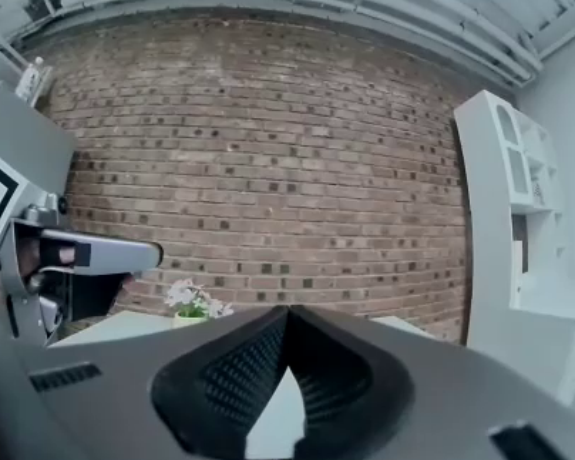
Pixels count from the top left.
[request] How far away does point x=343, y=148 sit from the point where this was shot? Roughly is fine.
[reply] Roughly 97 centimeters.
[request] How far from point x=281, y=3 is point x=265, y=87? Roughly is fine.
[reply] Roughly 80 centimeters.
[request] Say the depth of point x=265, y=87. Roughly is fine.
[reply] Roughly 94 centimeters.
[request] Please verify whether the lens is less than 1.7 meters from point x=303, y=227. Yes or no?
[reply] Yes.
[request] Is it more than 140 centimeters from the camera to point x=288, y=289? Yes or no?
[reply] No.
